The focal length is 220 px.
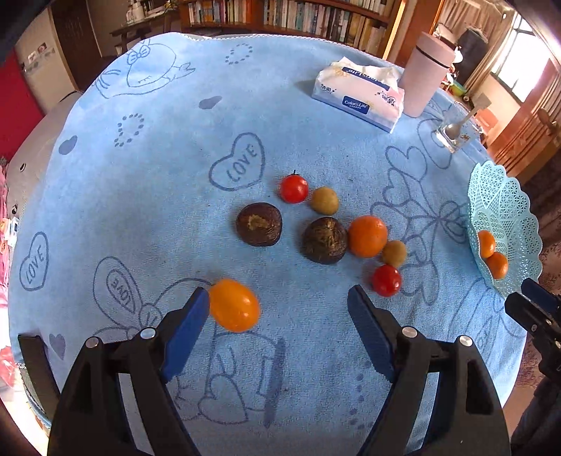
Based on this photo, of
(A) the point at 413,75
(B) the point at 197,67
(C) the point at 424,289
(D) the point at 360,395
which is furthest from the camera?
(B) the point at 197,67

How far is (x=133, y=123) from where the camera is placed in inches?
8.93

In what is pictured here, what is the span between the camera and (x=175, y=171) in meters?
0.210

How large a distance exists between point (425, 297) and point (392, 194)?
0.391 feet

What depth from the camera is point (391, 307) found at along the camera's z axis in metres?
0.176

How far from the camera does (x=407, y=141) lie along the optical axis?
0.250m

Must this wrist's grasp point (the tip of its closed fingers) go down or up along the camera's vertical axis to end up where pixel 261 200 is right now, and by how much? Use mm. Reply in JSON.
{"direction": "up", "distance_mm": 65}

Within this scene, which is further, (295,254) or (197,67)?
(197,67)

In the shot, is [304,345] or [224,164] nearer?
[304,345]

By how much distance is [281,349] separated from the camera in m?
0.159

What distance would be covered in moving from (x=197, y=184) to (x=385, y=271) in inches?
7.78

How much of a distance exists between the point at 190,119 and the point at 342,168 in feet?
0.656

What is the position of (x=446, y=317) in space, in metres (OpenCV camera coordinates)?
(0.186, 0.095, 0.172)

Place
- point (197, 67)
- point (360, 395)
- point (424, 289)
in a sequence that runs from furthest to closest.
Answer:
point (197, 67), point (424, 289), point (360, 395)

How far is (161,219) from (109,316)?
114 mm

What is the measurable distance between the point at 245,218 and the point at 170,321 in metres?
0.113

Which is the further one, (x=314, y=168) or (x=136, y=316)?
(x=314, y=168)

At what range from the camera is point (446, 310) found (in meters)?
0.174

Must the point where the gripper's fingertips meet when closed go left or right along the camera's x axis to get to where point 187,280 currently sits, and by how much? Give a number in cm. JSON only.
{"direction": "left", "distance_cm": 7.9}

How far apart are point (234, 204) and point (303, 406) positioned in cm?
19.5

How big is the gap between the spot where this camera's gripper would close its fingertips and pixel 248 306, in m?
0.033

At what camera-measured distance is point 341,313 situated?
173 millimetres

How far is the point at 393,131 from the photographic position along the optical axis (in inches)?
10.02

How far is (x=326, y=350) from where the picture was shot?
161mm

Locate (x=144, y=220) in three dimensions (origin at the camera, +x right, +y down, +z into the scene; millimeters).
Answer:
(-136, -11, 189)

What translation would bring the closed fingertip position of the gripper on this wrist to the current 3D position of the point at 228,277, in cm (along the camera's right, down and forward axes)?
(-4.3, 0.4, 4.8)

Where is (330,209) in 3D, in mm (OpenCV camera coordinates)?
(47, -20, 192)
